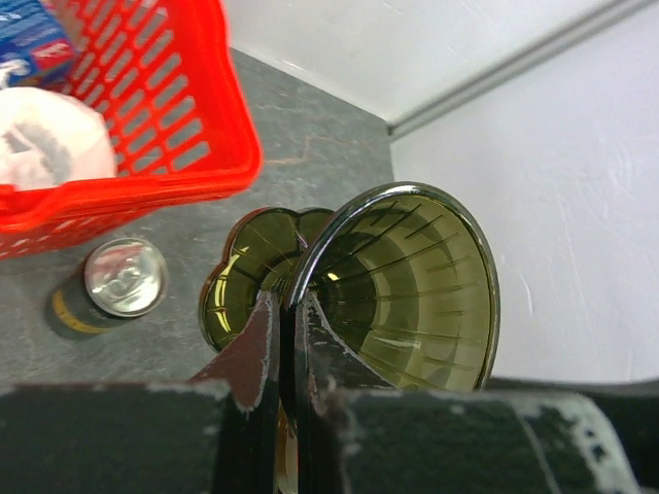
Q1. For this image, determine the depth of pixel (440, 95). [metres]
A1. 0.799m

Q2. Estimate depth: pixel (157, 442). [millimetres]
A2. 30mm

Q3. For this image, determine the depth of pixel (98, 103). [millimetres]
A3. 352mm

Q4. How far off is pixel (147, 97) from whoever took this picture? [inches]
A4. 12.2in

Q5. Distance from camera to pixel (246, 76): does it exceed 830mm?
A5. no

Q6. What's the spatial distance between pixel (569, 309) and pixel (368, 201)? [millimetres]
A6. 595mm

